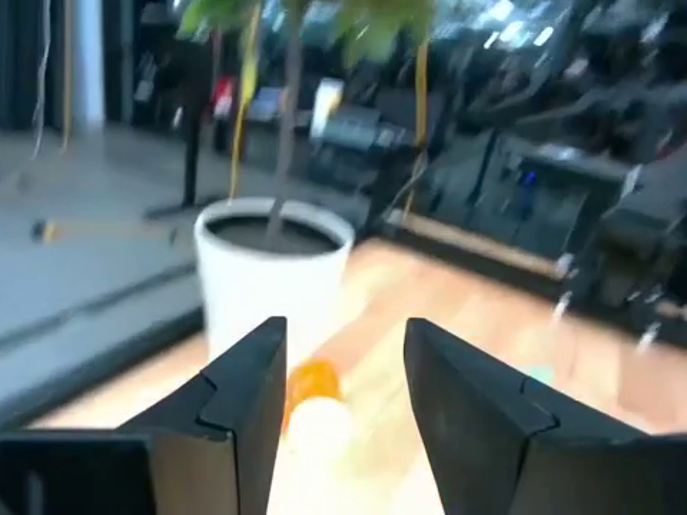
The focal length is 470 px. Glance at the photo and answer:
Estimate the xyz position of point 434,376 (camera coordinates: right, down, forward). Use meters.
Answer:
(0.016, 0.022, 0.086)

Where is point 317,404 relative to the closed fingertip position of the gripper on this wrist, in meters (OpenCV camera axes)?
(-0.021, 0.091, 0.238)

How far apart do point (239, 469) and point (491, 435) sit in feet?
0.118

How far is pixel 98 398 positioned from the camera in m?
0.362

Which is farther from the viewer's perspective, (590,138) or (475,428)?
(590,138)

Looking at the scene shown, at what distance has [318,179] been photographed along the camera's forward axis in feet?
10.602

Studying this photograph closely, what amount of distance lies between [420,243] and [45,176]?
3.665m

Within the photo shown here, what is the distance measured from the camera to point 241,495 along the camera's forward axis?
67 mm

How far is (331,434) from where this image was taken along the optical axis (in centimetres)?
35.5

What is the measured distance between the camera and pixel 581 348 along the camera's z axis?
60.2 cm

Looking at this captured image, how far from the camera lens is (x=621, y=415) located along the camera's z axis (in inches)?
19.15

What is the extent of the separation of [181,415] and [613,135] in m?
0.484

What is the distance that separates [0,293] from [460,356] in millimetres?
2466

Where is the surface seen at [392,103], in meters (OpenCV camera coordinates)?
(0.279, -0.887, 2.711)

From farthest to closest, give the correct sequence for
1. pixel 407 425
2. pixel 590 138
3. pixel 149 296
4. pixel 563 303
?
pixel 149 296, pixel 563 303, pixel 590 138, pixel 407 425

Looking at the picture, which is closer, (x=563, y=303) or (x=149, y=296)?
(x=563, y=303)

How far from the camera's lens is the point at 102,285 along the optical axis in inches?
86.21

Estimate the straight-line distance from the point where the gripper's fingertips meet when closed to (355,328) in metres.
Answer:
0.436

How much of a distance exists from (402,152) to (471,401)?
233.1cm

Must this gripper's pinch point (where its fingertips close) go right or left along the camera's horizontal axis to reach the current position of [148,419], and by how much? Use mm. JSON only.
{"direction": "left", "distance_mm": 27}

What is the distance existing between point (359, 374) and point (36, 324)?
6.184 feet

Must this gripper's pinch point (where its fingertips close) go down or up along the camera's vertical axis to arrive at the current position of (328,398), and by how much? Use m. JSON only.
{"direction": "down", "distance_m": 0.090}

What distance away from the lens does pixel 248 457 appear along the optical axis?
0.069 metres

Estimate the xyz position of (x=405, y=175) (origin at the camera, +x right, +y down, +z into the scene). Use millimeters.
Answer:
(314, -422, 2422)

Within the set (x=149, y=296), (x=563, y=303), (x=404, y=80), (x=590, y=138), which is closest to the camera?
(x=590, y=138)

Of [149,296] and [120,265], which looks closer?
[149,296]

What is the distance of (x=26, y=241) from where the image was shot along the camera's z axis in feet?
8.099
